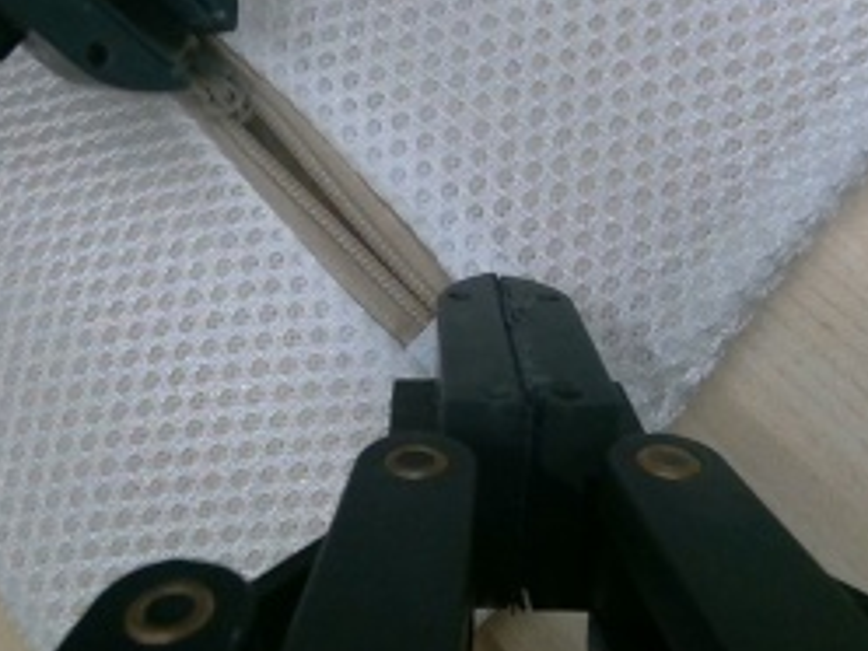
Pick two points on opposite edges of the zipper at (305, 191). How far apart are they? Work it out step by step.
Physical size ≈ 1.3 cm
Endpoints: (280, 216), (341, 158)
Size in the image = √((341 − 280)² + (216 − 158)²) = 84 px
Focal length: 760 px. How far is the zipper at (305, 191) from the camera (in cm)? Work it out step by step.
Distance from the camera = focal length × physical size ÷ size in the image = 760 × 1.3 ÷ 84 = 11.8 cm
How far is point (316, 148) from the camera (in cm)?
12.2
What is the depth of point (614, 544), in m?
0.066
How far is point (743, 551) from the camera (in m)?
0.057
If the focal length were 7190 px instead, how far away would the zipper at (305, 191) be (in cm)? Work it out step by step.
Distance from the camera = focal length × physical size ÷ size in the image = 7190 × 1.3 ÷ 84 = 111.3 cm
